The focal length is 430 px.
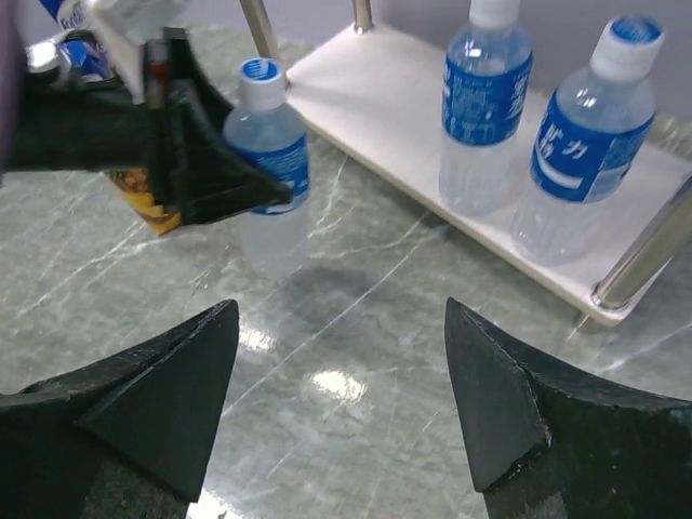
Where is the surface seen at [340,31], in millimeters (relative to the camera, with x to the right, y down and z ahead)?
(-23, -360, 675)

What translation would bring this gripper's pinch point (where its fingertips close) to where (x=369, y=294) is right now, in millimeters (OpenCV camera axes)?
(22, 23, 321)

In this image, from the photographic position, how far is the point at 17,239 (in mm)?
591

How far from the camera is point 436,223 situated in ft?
1.654

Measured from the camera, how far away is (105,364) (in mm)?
89

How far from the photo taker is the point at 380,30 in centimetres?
60.1

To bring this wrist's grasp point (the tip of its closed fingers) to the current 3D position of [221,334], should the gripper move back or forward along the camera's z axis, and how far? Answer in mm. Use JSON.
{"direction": "back", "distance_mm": 20}

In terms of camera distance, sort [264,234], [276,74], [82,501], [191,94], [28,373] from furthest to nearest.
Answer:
[28,373] > [264,234] > [276,74] > [191,94] > [82,501]

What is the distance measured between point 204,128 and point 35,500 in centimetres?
23.3

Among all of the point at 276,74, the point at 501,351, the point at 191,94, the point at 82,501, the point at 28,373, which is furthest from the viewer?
the point at 28,373

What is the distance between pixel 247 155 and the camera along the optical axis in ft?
0.990

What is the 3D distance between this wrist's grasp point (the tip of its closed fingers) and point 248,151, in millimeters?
190

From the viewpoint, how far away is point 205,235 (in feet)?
1.787

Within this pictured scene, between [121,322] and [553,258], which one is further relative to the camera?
[121,322]

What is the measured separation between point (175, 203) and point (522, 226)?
11.28 inches

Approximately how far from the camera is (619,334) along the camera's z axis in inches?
16.17

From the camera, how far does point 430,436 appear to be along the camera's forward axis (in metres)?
0.390

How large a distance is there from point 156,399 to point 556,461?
0.252 ft

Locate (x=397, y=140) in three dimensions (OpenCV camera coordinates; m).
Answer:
(0.050, -0.136, 0.492)

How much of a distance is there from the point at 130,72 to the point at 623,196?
16.89 inches

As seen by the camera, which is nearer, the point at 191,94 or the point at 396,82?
the point at 191,94

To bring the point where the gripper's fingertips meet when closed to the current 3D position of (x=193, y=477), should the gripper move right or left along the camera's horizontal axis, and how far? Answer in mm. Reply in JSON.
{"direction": "left", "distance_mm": 36}

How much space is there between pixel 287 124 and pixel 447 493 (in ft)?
1.085

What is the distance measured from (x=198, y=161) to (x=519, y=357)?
0.246 m

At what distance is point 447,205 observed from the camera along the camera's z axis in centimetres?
43.5

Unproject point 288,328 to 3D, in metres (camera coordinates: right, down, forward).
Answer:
(-0.072, 0.077, 0.464)
